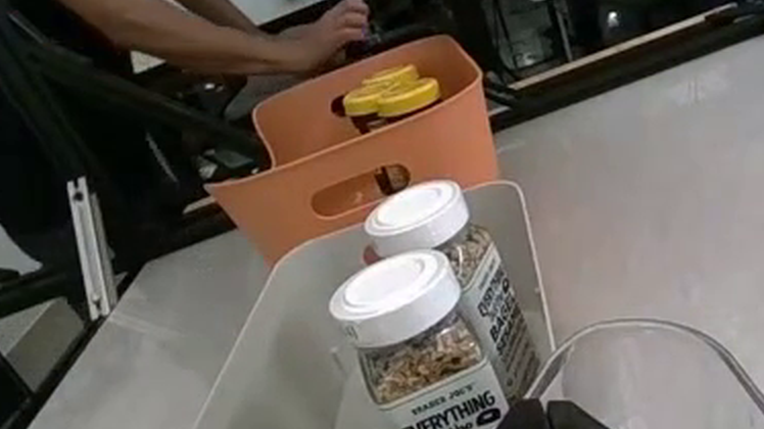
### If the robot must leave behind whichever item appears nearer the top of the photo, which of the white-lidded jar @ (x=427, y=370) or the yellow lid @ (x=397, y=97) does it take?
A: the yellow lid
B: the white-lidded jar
B

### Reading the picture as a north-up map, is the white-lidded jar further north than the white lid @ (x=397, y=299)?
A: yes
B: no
B

